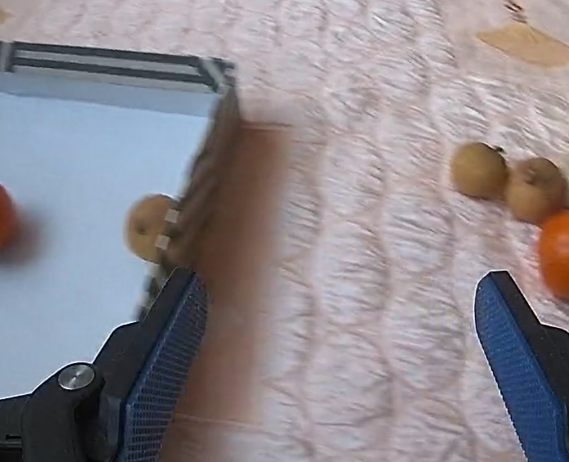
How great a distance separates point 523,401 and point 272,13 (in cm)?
26.3

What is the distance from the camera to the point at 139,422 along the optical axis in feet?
0.262

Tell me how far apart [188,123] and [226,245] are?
0.224 ft

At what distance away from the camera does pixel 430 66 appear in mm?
256

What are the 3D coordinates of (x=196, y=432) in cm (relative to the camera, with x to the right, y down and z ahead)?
(-3.2, 7.0, 16.4)

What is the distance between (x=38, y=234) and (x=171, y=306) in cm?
13.1

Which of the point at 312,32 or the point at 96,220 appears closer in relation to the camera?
the point at 96,220

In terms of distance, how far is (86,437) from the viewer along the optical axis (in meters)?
0.072

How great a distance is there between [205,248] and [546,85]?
20.5 centimetres

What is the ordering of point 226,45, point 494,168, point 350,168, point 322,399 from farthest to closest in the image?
point 226,45, point 350,168, point 494,168, point 322,399

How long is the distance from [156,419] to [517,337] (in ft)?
0.232

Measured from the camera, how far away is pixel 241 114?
0.229 meters

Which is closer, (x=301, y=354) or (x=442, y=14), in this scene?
(x=301, y=354)

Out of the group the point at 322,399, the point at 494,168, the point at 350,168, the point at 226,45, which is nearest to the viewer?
the point at 322,399

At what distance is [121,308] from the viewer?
18.7 cm

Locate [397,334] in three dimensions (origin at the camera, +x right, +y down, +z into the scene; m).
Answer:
(0.041, 0.039, 0.180)

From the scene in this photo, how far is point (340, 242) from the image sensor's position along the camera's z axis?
0.201 metres

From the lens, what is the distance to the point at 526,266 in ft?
0.631

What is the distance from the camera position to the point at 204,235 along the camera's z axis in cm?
20.4

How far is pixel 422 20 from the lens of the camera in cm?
28.0

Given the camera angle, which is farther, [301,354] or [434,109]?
[434,109]

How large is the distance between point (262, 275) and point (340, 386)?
0.052 m

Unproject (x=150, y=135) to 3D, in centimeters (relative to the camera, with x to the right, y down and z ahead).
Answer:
(-6.4, -4.4, 23.1)
